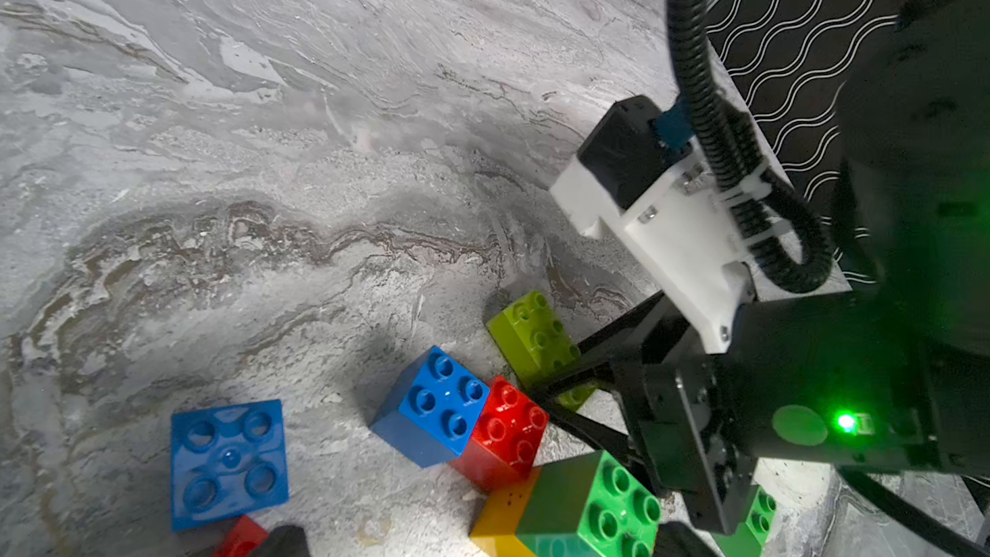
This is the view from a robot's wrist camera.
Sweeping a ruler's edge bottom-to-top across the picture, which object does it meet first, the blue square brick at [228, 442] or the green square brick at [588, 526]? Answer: the green square brick
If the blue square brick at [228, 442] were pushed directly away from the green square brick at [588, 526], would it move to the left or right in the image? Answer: left
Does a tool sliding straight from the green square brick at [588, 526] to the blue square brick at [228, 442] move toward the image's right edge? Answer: no
